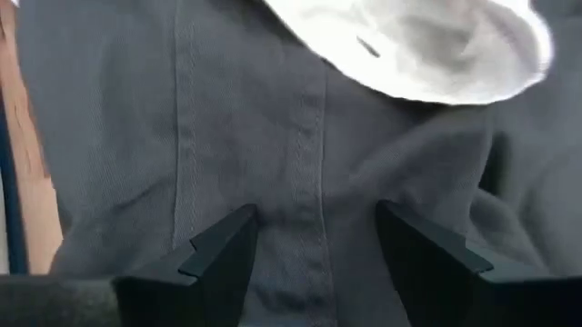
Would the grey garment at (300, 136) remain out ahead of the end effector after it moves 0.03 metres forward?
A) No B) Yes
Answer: A
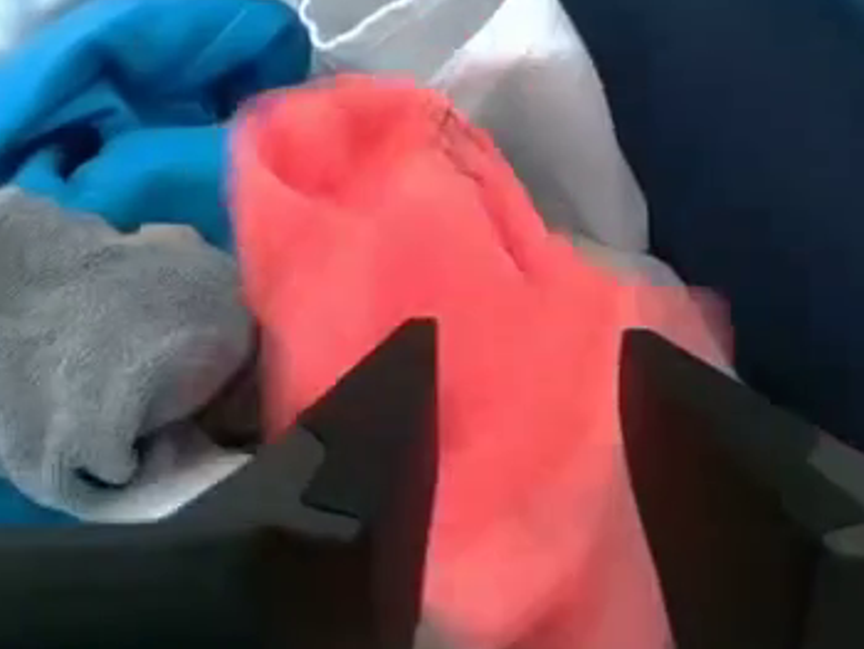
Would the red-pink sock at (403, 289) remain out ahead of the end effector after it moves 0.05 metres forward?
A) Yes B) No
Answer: B
